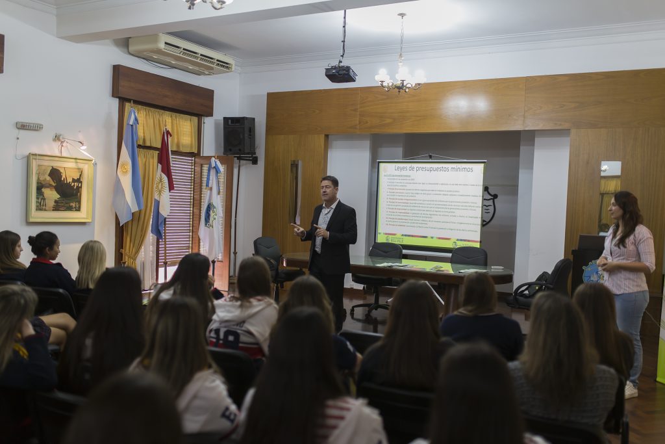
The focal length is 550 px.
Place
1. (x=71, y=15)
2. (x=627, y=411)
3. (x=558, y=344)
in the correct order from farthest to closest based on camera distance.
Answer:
(x=71, y=15)
(x=627, y=411)
(x=558, y=344)

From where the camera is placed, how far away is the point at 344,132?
7707 mm

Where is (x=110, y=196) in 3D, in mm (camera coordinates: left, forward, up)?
(2704, 6695, 309)

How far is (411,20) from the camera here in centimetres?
629

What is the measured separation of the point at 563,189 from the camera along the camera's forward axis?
6809 millimetres

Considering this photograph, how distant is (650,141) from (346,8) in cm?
380

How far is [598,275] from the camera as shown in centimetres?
557

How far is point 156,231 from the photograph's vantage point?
674 centimetres

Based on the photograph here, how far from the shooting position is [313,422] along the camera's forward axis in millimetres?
1289

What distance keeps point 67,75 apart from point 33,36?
511mm

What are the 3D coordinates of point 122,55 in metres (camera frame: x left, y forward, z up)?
(2.57, 6.72, 2.03)

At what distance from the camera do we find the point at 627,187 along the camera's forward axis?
6.20 metres

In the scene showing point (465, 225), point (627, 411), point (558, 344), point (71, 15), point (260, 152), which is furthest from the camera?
point (260, 152)

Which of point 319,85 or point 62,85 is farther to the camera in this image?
point 319,85

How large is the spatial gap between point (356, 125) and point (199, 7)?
9.88 feet

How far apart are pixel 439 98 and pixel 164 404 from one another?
264 inches

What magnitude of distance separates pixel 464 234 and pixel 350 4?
11.9ft

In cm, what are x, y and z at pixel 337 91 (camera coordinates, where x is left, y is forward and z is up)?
(-7, 772, 183)

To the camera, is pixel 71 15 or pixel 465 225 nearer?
pixel 71 15

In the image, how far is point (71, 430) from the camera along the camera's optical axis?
87 centimetres

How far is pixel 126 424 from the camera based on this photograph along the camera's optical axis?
0.85m

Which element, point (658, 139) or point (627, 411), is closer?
point (627, 411)

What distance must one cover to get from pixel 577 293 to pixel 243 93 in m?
6.96
